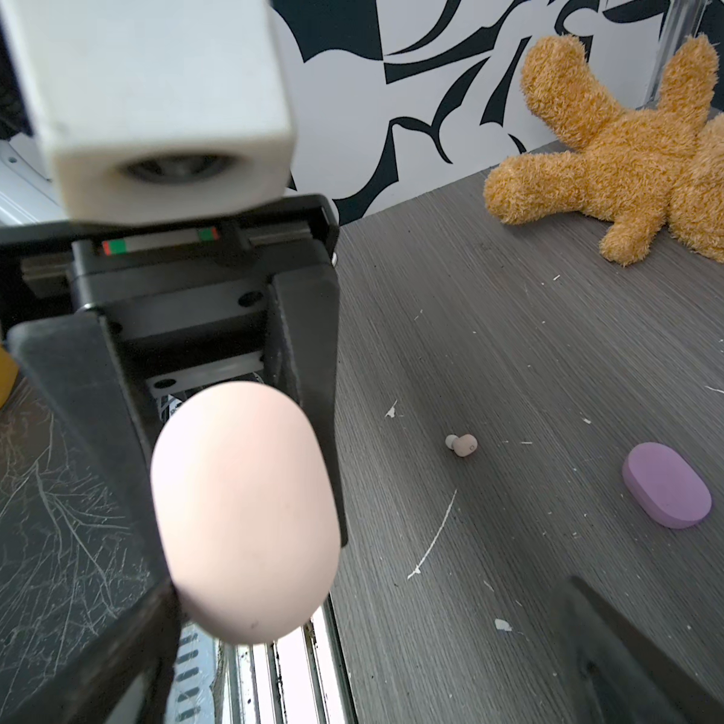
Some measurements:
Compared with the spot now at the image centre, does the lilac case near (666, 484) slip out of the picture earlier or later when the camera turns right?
later
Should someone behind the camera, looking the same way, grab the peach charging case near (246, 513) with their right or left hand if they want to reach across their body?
right
